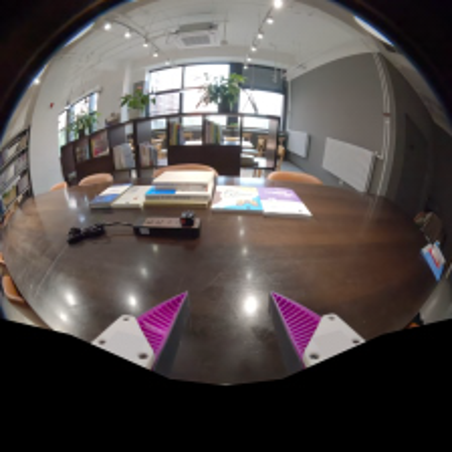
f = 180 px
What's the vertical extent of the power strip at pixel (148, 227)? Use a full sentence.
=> The power strip at pixel (148, 227) stands 33 mm high.
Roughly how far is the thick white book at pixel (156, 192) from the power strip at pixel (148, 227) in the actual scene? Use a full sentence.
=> The actual distance between the thick white book at pixel (156, 192) and the power strip at pixel (148, 227) is close to 226 mm.
